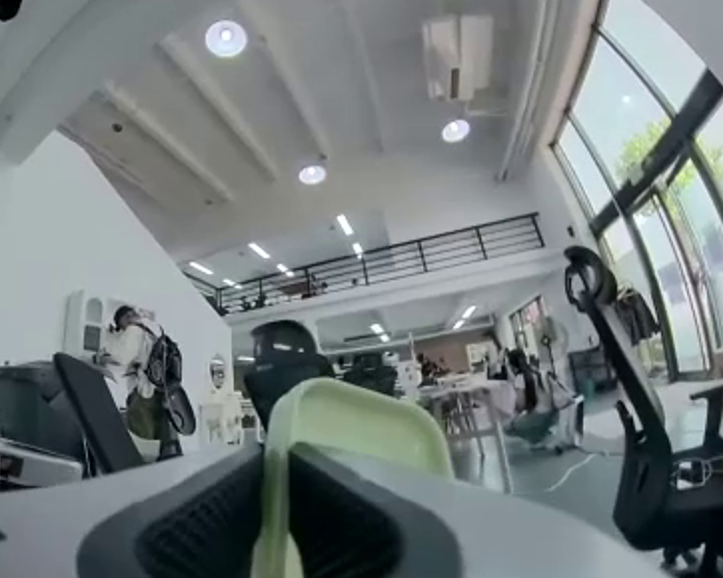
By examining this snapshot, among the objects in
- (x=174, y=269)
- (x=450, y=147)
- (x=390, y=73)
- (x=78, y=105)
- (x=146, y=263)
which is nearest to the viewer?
(x=78, y=105)

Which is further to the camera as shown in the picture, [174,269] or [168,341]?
[174,269]

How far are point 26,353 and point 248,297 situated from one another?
17.016ft

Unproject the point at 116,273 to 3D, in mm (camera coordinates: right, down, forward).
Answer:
(-2674, -195, 2612)

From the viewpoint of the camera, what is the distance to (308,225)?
649.6 cm

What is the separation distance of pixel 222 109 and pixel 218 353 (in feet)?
14.62

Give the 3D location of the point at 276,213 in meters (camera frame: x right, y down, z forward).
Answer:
(-1.900, -1.769, 6.599)

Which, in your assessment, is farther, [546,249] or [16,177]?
[546,249]

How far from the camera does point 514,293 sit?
21.879ft

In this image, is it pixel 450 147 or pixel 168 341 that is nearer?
pixel 168 341

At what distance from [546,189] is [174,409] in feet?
22.85

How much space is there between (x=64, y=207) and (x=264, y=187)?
505.5 centimetres

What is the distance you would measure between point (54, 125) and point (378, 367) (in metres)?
3.14

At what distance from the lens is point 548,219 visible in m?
5.85

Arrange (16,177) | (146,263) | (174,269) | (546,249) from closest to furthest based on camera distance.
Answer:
(16,177) → (146,263) → (174,269) → (546,249)

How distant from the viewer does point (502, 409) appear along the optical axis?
1.88m

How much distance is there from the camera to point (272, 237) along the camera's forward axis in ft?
21.45

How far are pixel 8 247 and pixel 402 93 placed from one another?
628.8 centimetres

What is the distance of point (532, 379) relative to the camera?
8.804ft

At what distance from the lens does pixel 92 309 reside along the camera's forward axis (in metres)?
2.08

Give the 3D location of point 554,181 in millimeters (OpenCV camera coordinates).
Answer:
(3671, -1970, 5295)

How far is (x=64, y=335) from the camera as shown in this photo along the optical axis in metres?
1.85

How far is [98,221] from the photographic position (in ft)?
8.06
